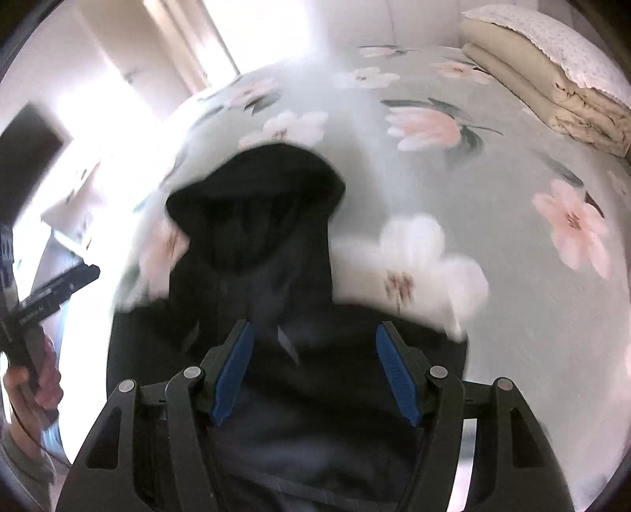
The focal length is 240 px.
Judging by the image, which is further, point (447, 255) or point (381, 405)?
point (447, 255)

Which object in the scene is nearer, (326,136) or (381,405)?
(381,405)

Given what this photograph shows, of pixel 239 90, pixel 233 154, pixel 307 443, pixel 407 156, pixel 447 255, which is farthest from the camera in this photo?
pixel 239 90

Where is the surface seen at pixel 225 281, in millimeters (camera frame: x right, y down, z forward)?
(-105, 21, 269)

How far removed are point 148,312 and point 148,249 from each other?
0.516 ft

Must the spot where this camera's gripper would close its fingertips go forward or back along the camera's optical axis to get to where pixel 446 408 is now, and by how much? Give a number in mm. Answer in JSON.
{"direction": "back", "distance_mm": 72}

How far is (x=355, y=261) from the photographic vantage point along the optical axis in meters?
0.282

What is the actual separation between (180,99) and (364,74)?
2.300 meters

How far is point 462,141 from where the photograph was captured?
0.330 meters

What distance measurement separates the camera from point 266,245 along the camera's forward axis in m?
0.278

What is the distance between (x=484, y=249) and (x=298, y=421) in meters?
0.284

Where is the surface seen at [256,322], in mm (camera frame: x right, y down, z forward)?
(-61, 62, 239)

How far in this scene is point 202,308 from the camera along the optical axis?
0.264 m

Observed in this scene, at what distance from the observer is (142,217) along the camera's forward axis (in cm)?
45.7

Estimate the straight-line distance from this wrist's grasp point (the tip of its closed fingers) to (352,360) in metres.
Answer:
0.102

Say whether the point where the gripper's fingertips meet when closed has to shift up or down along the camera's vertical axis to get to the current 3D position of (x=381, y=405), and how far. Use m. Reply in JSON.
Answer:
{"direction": "down", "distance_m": 0.093}

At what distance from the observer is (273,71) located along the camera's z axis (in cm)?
72.1

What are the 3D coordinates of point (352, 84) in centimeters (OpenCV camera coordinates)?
(9.8, -47.1, 50.5)

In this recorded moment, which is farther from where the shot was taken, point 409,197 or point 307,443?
point 409,197

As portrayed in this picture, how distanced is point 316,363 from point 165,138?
92.2 centimetres

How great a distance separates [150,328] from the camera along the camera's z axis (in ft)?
0.921

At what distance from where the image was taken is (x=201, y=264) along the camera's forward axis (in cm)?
28.8

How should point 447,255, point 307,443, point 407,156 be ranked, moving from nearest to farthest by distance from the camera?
point 307,443 → point 447,255 → point 407,156

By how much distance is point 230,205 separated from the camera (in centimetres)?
30.0

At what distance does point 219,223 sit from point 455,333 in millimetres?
317

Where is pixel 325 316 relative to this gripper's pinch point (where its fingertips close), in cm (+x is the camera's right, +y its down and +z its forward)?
(0.9, 1.6, 10.3)

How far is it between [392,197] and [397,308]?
15.4 cm
